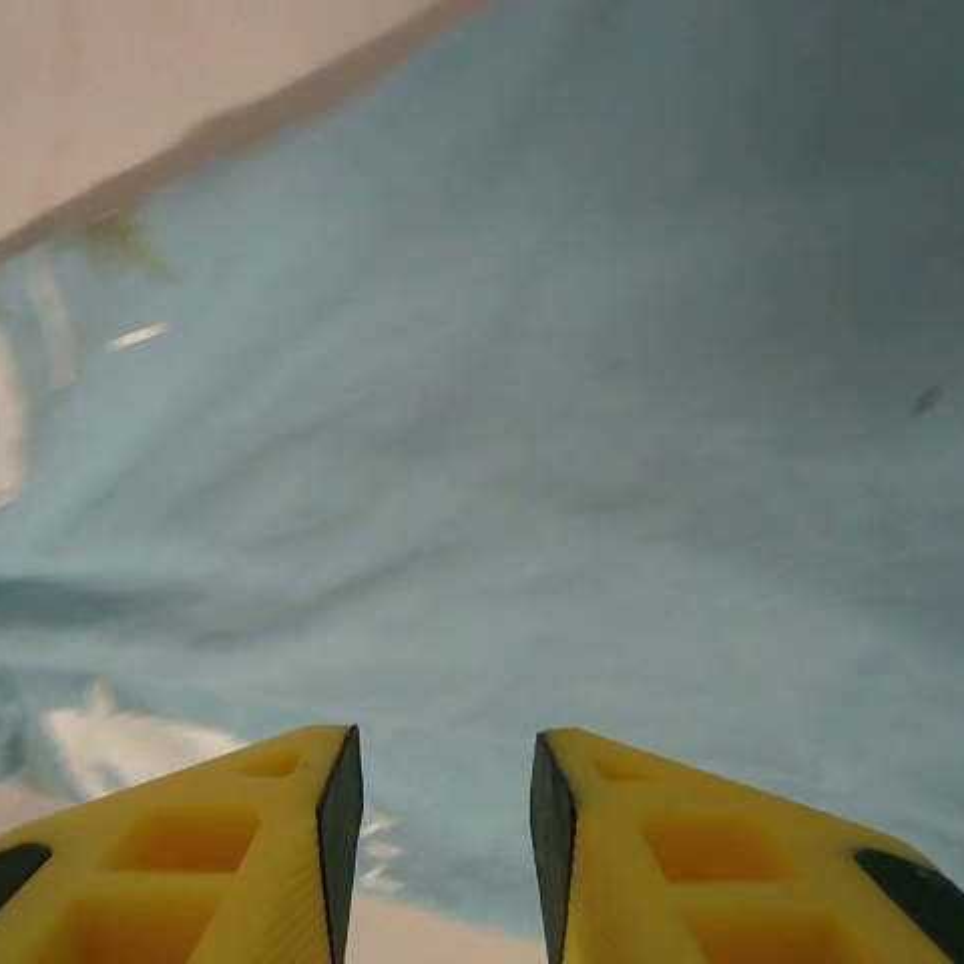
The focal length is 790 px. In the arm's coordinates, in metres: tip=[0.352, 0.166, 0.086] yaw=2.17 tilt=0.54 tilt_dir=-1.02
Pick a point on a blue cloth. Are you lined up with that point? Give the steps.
Blue cloth: pixel (611, 382)
Going straight down, the gripper lands at: (632, 533)
Gap right in the picture ≈ -0.006 m
Gap up in the picture ≈ 0.028 m
Picture right, in the arm's axes = (cos(yaw), sin(yaw)) = (cos(2.17), sin(2.17)) = (-0.564, 0.826)
Picture up, in the arm's axes = (-sin(yaw), cos(yaw)) = (-0.826, -0.564)
Move = gap right · picture right + gap up · picture up = -0.006 · (-0.564, 0.826) + 0.028 · (-0.826, -0.564) = (-0.020, -0.021) m
New position = tip + move = (0.352, 0.166) + (-0.020, -0.021) = (0.332, 0.145) m
Length of the move = √((-0.020)² + (-0.021)²) = 0.029 m
Lined up (within 0.02 m)? 0.029 ≥ 0.02, so no
